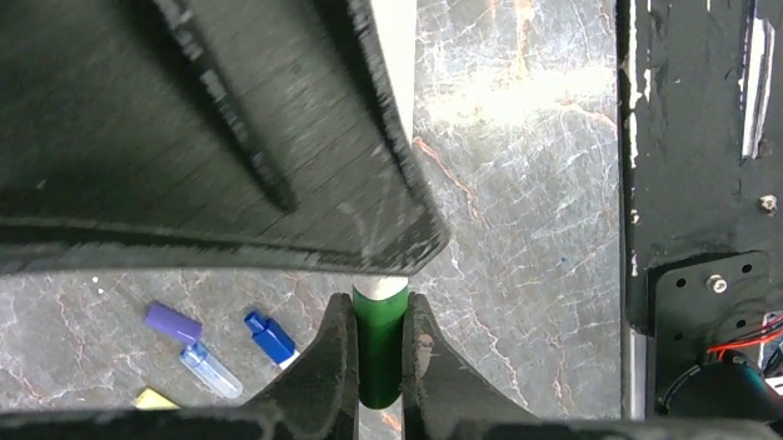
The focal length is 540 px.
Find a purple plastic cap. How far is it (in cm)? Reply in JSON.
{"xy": [163, 320], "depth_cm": 29.6}
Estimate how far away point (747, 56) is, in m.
0.270
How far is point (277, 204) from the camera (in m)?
0.083
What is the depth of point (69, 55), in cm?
5.7
